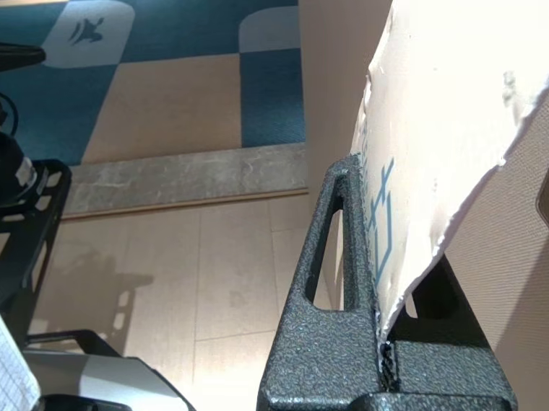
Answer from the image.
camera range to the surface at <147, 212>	4.7 feet
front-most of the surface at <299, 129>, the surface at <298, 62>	the surface at <299, 129>
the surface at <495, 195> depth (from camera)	0.7 feet
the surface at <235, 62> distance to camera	6.7 feet
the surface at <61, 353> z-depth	2.7 feet
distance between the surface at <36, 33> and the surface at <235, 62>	3.9 feet
